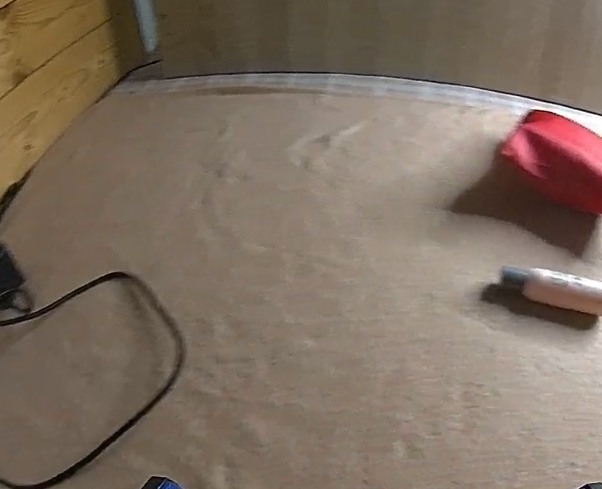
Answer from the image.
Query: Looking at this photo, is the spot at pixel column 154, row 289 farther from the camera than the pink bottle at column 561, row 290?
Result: Yes
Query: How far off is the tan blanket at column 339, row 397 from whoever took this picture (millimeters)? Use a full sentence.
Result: The tan blanket at column 339, row 397 has a depth from the camera of 226 millimeters.
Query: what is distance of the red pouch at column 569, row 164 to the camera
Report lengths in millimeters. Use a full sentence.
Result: From the lens, the red pouch at column 569, row 164 is about 280 millimeters away.
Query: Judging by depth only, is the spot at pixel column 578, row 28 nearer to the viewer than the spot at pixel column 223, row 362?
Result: No
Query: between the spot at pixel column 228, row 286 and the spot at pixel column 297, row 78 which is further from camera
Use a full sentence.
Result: Comparing the spot at pixel column 297, row 78 and the spot at pixel column 228, row 286, the more distant object is the spot at pixel column 297, row 78.
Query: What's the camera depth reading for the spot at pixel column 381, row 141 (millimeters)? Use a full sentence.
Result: Measured from the camera, the spot at pixel column 381, row 141 is 386 millimeters away.
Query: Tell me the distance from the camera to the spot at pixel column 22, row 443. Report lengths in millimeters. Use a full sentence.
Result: The image puts the spot at pixel column 22, row 443 at a depth of 227 millimeters.
